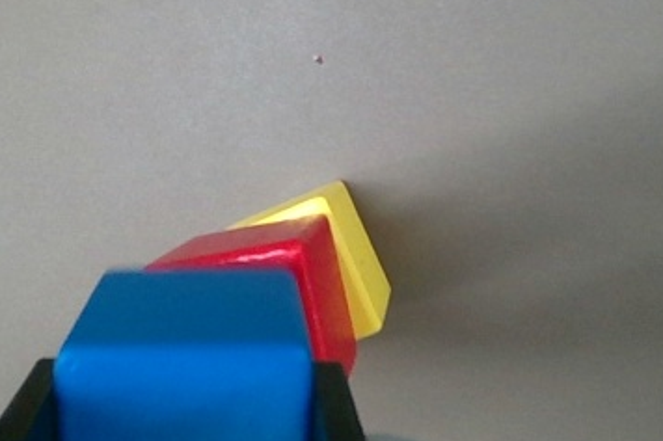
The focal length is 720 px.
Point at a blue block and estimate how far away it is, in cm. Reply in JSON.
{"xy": [181, 367], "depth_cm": 13.4}
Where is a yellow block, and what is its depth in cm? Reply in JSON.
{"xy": [367, 285], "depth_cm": 24.8}
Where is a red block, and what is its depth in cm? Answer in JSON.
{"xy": [297, 246], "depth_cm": 19.7}
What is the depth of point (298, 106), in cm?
29.3
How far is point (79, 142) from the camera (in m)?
0.320
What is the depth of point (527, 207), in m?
0.272
